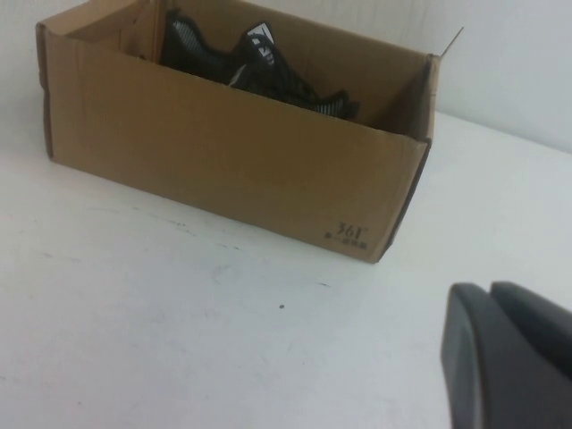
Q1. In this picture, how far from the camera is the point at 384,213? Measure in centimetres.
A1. 44.1 centimetres

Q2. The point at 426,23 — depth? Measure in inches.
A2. 28.0 inches

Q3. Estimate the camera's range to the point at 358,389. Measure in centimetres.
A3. 35.6 centimetres

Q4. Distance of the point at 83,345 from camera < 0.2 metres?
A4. No

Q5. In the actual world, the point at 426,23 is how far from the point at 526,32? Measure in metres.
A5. 0.123 metres

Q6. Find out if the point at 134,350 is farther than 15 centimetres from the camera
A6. Yes

